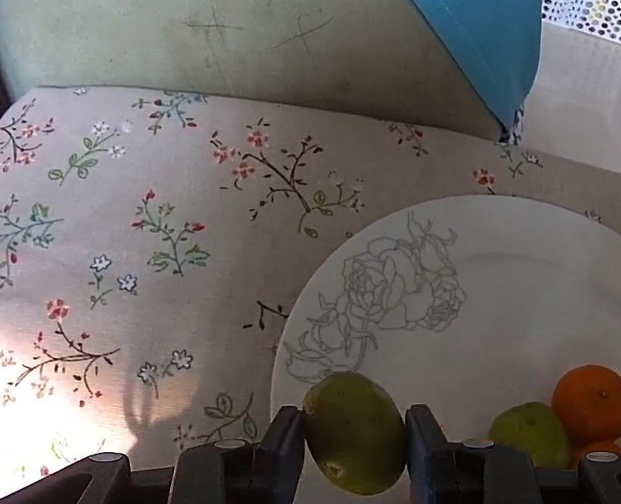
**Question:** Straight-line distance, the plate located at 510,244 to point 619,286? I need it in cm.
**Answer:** roughly 5.8 centimetres

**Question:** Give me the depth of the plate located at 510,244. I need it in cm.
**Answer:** roughly 25.6 centimetres

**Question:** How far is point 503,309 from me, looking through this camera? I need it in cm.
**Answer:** roughly 24.1 centimetres

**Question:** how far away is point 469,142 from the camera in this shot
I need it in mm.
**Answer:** roughly 298 millimetres

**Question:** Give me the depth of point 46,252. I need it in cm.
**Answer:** roughly 25.9 centimetres

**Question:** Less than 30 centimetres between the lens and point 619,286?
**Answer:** yes

